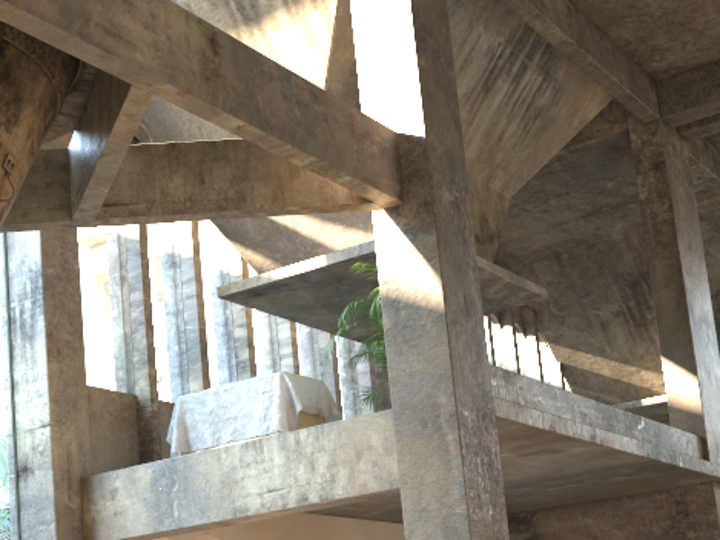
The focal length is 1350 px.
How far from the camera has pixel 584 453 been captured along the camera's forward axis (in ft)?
46.2

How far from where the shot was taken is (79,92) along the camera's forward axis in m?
10.6

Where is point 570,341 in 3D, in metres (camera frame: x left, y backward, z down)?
(-3.85, -24.87, 1.32)

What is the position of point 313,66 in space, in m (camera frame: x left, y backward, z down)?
(0.49, -14.43, -2.09)

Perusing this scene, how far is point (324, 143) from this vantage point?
1085 cm

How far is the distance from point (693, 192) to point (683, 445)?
4.18m

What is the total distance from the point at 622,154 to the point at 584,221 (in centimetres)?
276

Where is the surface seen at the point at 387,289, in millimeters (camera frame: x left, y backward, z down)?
(-236, -11699, 173)

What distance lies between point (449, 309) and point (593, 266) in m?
12.8

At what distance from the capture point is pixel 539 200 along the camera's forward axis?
69.7 ft

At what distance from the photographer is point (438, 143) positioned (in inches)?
472

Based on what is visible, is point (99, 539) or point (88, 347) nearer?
point (99, 539)

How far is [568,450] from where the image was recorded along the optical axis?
543 inches

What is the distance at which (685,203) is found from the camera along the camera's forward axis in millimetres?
18855

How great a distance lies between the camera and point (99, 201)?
1105 centimetres

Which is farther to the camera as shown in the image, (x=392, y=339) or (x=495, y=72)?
(x=495, y=72)

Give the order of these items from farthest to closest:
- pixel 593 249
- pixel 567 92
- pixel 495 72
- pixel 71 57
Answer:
pixel 593 249 > pixel 567 92 > pixel 495 72 > pixel 71 57

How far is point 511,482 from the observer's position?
15.6 meters

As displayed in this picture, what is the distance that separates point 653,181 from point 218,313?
39.8 meters

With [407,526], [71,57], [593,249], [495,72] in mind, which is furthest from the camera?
[593,249]

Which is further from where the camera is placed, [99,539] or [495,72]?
[495,72]

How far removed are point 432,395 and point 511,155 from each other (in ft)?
23.1

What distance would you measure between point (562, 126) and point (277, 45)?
5.19m
